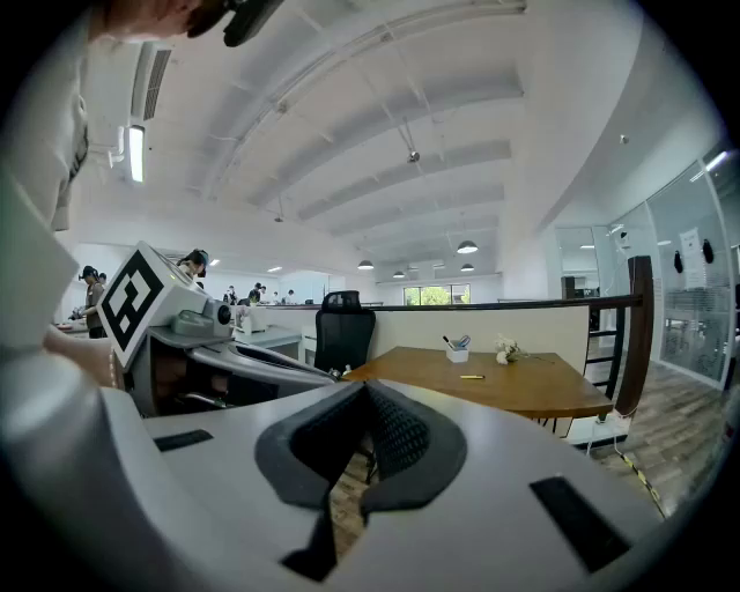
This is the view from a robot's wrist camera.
Query: What's the camera's distance to the surface at [459, 259]?
A. 2.18 meters
B. 3.50 meters
C. 5.62 meters
Result: C
Query: Looking at this photo, what's the depth of the surface at [419, 134]?
A. 2.25 meters
B. 1.10 meters
Result: A
Query: In this picture, how far from the camera is the surface at [422, 178]?
A. 1.49 meters
B. 3.27 meters
Result: B
